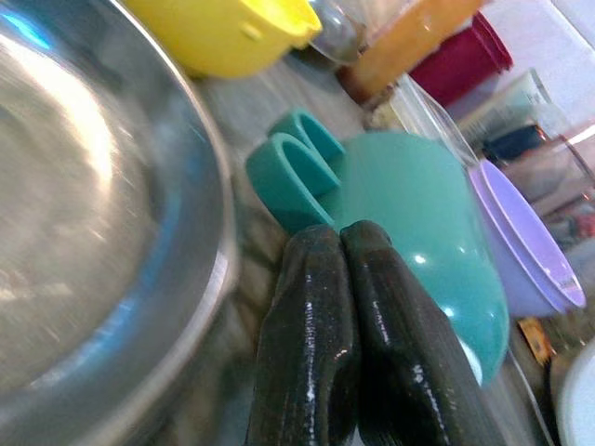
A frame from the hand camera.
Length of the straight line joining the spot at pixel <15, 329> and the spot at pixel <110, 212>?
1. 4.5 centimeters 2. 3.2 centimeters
1
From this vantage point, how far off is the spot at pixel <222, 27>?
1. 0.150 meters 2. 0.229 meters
1
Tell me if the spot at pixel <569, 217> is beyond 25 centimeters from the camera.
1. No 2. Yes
2
